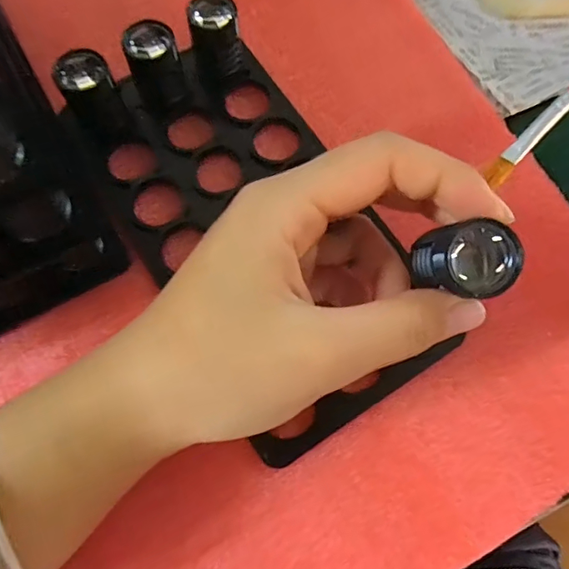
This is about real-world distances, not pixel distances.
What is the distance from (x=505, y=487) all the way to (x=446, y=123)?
0.172 meters

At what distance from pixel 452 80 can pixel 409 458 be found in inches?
7.47

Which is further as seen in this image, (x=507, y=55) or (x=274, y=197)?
(x=507, y=55)

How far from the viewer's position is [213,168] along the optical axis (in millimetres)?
224

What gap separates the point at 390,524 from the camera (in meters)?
0.178

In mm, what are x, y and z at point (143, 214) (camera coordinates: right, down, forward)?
(-65, -32, 215)

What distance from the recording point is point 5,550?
0.122m

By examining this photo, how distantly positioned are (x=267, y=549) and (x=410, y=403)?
3.13 inches

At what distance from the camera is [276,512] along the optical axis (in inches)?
7.00

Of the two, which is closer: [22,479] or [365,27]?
[22,479]

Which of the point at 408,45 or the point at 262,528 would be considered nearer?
the point at 262,528

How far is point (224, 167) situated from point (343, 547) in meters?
0.171

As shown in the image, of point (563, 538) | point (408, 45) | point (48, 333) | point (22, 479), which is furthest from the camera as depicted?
point (563, 538)

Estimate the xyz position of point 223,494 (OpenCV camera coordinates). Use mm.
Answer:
(-23, 80, 177)

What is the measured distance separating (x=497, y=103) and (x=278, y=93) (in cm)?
11.5

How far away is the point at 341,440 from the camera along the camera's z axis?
0.188 m

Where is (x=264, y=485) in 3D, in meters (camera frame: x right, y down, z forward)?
(-0.008, 0.078, 0.180)

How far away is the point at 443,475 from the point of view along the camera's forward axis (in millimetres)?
186

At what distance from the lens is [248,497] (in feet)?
0.587

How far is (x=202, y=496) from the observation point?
17.6cm

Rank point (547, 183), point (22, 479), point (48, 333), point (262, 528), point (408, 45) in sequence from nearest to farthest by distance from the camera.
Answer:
point (22, 479)
point (262, 528)
point (48, 333)
point (547, 183)
point (408, 45)

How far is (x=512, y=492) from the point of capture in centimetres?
18.4

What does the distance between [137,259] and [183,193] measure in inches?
1.51
